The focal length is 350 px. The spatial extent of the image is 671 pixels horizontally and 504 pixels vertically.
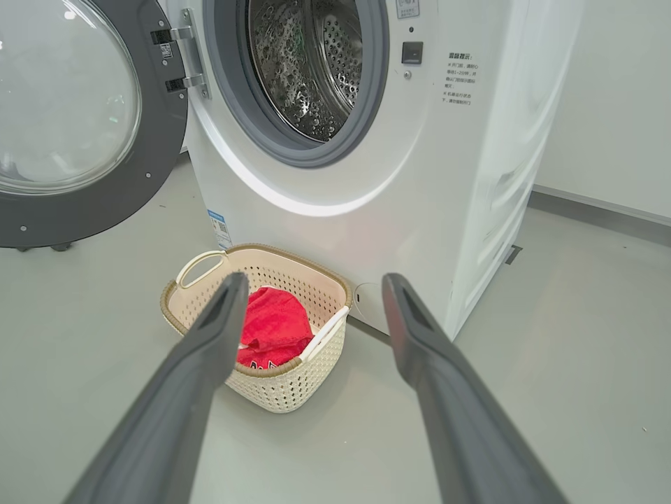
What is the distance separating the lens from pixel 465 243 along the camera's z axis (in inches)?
17.32

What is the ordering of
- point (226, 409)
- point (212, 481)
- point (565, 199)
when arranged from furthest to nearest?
1. point (565, 199)
2. point (226, 409)
3. point (212, 481)

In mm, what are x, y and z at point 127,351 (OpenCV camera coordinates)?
(-400, 189, 605)

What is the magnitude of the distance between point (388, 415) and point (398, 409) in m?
0.019

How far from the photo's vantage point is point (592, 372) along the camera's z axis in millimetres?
560

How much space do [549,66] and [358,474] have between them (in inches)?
24.24

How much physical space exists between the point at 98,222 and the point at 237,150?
0.856ft

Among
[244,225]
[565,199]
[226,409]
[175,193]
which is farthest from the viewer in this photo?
[175,193]

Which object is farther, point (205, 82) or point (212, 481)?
point (205, 82)

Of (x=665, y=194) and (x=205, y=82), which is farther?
(x=665, y=194)

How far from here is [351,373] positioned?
0.567 metres

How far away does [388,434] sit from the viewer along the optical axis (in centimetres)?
47.9

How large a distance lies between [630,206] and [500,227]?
0.424 metres

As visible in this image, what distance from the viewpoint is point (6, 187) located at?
16.23 inches

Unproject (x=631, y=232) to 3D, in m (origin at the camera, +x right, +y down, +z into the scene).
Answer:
(0.704, -0.045, 0.868)

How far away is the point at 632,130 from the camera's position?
744 mm

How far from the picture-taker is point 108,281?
0.782m

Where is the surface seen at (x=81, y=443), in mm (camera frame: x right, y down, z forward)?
(-386, 290, 452)

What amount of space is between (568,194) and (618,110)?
201 mm

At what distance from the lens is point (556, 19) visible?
453mm

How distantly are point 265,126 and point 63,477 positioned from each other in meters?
0.613

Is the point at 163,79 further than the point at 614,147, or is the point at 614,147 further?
the point at 614,147

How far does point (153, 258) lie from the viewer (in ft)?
2.802
